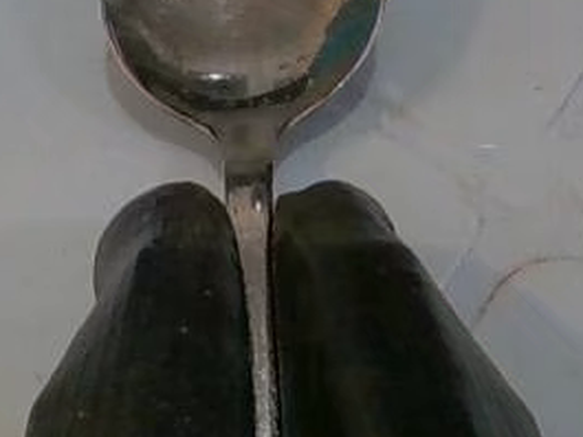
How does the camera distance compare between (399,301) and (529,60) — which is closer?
(399,301)

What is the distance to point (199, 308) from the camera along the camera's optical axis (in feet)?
0.243

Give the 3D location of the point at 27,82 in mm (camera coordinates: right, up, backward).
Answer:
(-38, 20, -122)

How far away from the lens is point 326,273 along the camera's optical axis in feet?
0.262

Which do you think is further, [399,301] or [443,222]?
[443,222]

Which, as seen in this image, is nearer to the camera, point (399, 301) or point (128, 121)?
point (399, 301)

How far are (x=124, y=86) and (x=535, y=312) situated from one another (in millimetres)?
60

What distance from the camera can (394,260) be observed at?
0.271 ft

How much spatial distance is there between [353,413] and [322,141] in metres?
0.060

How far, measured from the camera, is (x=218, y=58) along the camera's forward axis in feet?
0.391

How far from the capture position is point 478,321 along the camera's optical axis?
10.4 centimetres

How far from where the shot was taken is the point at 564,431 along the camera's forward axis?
0.313ft

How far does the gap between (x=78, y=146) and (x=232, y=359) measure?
0.054m

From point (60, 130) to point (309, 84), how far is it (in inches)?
1.35

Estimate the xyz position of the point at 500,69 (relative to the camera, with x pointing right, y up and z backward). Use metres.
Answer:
(0.028, 0.020, -0.123)

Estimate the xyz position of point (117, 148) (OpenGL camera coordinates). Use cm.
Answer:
(-2.3, 0.9, -11.4)

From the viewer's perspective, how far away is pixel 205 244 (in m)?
0.086

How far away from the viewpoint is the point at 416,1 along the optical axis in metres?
0.130

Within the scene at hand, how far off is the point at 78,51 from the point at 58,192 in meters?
0.025

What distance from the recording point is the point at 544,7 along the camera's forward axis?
5.13 inches
